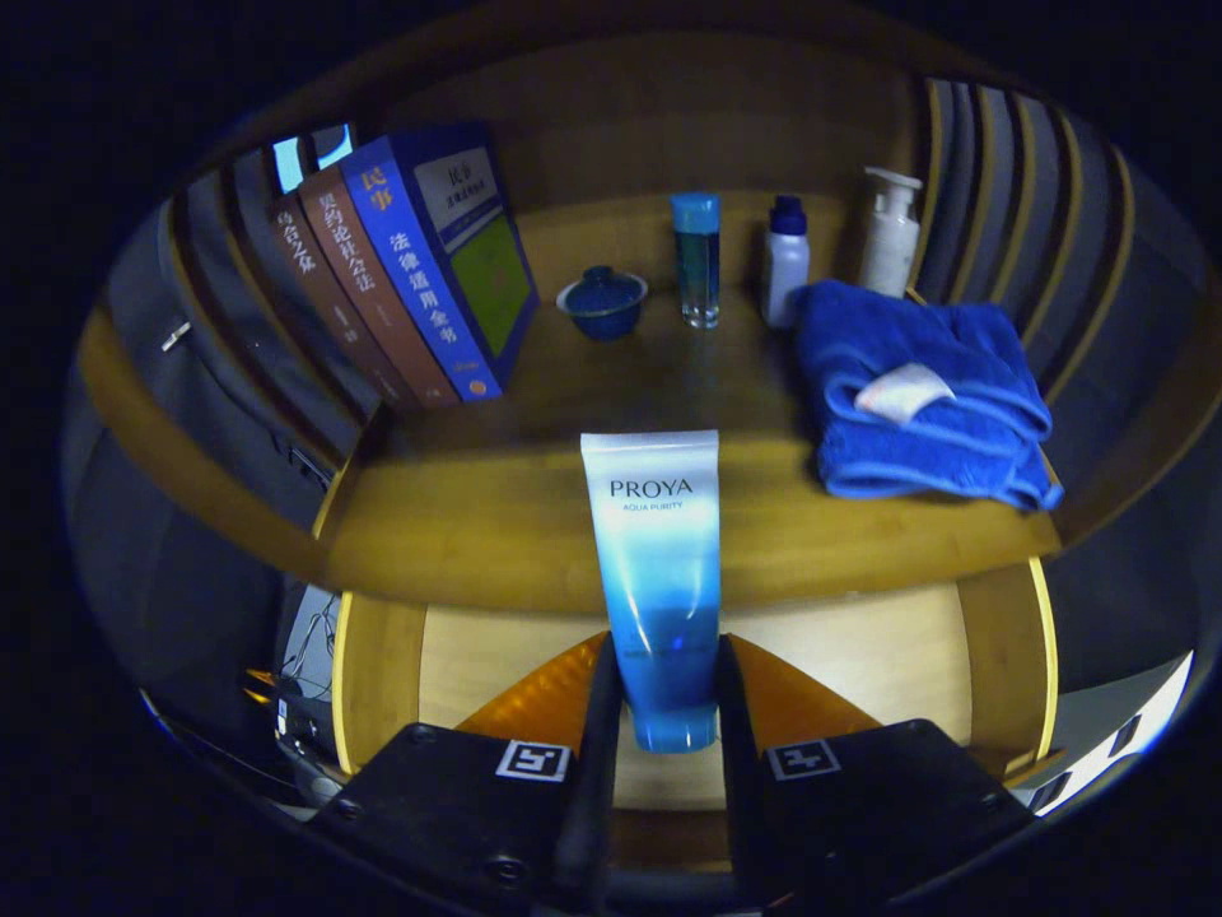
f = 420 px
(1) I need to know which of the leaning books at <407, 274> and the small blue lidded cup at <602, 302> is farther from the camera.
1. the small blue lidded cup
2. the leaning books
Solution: 1.
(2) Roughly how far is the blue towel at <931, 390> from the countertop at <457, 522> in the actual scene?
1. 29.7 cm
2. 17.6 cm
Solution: 1.
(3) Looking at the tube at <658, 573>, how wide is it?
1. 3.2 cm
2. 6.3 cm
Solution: 1.
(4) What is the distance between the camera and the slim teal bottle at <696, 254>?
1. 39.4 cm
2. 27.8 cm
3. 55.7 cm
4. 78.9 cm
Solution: 2.
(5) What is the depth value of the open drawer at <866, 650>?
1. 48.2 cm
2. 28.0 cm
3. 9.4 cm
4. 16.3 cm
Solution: 2.
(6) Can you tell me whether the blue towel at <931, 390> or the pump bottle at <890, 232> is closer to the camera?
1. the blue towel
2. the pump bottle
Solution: 1.
